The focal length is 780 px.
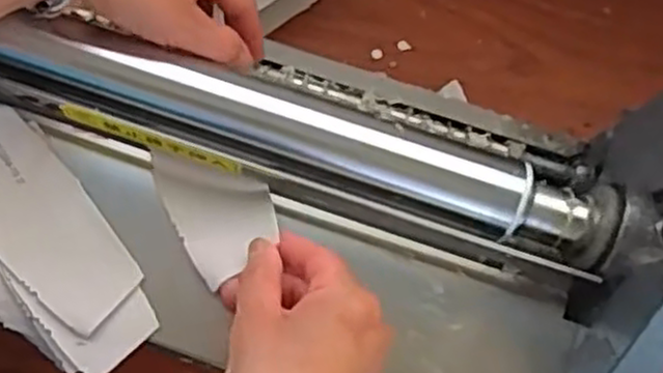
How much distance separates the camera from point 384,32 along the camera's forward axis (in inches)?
26.85

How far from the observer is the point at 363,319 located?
0.34m

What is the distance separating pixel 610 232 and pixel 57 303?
0.933 feet

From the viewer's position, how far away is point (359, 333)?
0.34 m

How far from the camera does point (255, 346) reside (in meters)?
0.33

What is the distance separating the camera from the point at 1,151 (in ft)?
1.34

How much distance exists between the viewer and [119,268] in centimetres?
40.8

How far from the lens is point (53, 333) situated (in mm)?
396

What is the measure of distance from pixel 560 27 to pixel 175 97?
16.05 inches

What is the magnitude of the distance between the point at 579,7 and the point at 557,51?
0.05 meters

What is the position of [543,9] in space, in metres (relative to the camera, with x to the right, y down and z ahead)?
(0.175, -0.149, 0.703)

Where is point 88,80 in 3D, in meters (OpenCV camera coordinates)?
(-0.131, -0.058, 0.407)

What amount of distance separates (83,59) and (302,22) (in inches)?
11.79

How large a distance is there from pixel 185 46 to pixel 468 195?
16.6 centimetres

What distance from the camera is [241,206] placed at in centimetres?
41.9

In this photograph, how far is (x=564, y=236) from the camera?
418 mm

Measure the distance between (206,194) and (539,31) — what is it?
15.39 inches

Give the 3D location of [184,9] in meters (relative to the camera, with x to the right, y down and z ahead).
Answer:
(-0.076, -0.091, 0.399)
